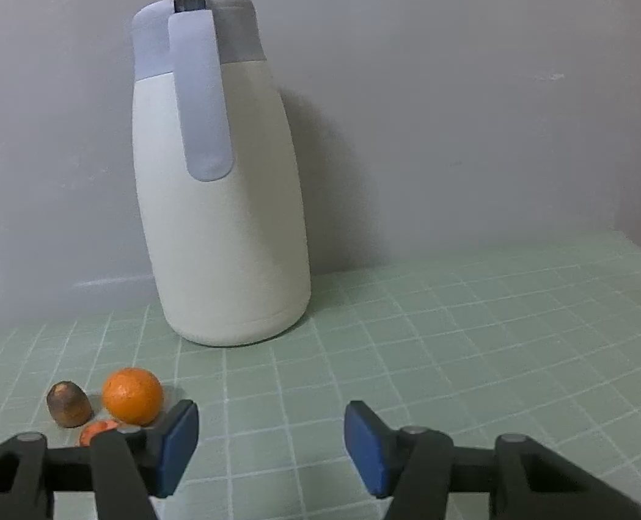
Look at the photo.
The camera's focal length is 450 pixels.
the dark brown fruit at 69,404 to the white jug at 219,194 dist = 7 inches
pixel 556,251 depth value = 19 inches
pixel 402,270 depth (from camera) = 18 inches
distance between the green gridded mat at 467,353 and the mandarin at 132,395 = 9 inches
